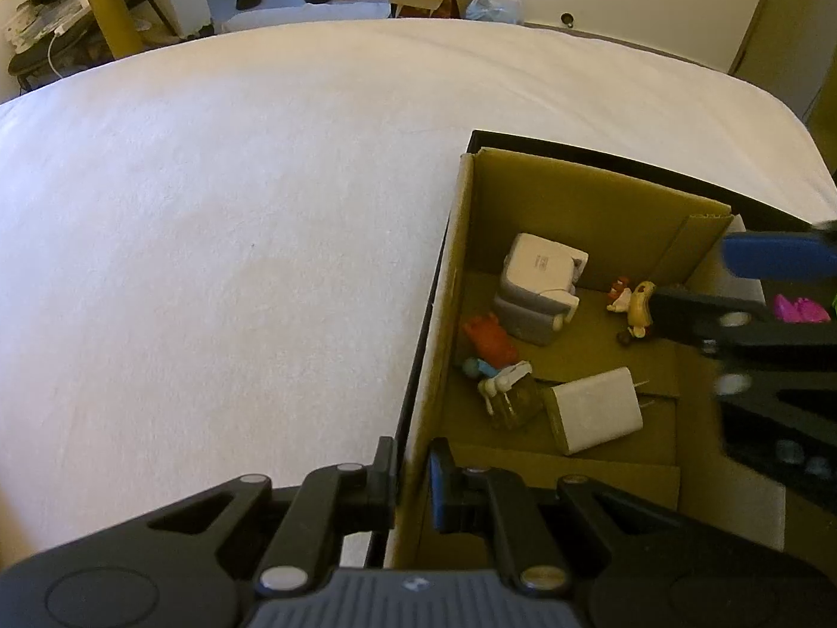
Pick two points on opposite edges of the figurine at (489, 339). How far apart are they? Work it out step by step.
Physical size: about 2.9 cm
Edge pixels: (475, 316), (505, 366)
Apparent size = sqrt((505 - 475)^2 + (366 - 316)^2) = 58 px
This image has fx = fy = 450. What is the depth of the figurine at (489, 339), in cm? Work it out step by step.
Depth = focal length * physical size / apparent size = 450 * 2.9 / 58 = 22.5 cm
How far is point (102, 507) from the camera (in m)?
0.22
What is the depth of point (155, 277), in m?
0.29
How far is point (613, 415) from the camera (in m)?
0.21
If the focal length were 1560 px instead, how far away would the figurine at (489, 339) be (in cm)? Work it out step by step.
Depth = focal length * physical size / apparent size = 1560 * 2.9 / 58 = 78.0 cm
